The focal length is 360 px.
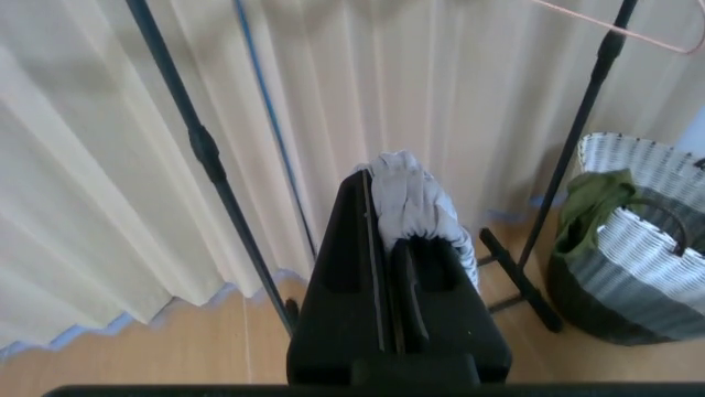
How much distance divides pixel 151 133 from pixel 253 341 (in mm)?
708

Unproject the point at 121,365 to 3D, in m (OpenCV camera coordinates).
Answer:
(-0.728, 0.540, 1.145)

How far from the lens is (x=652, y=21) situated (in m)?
0.902

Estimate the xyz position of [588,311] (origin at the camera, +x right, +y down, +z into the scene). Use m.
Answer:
(0.678, 0.317, 0.988)

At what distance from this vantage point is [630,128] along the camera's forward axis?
117.0cm

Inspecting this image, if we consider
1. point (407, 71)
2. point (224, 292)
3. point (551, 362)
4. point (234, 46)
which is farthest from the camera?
point (224, 292)

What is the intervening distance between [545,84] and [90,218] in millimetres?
1264

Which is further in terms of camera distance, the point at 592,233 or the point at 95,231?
the point at 95,231

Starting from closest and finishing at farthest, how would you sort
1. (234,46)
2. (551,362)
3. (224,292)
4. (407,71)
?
1. (234,46)
2. (407,71)
3. (551,362)
4. (224,292)

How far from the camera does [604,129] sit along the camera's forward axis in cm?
113.3

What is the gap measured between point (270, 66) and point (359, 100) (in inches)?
8.53

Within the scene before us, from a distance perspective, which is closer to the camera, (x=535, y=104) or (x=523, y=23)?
(x=523, y=23)

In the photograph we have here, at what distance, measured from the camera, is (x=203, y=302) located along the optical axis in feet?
4.062

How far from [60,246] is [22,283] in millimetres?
223

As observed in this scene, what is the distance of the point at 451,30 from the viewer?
80.2 centimetres

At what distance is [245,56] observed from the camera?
695 mm

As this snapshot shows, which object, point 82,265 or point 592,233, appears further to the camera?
point 82,265

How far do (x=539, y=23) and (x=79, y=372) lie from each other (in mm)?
1657

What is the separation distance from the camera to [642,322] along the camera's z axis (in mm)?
888

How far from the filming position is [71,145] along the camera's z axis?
2.441ft

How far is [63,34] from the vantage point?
2.080ft

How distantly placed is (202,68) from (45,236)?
60.2cm

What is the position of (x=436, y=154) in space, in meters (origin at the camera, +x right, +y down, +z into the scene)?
(0.258, -0.126, 1.033)
